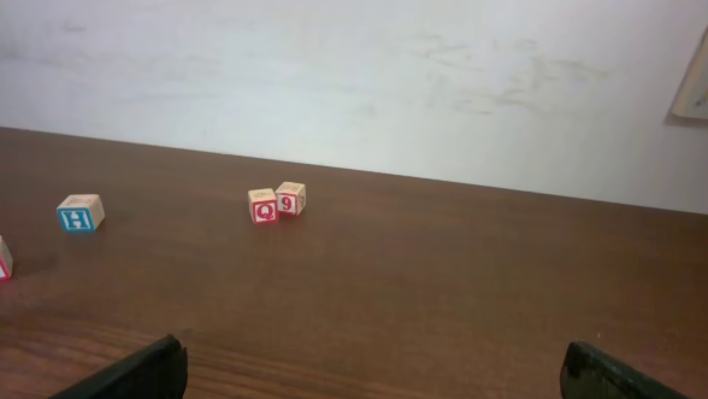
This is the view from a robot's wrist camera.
From the fingertips, the distance to the blank-topped block near (80, 210) comes to 0.443 metres.
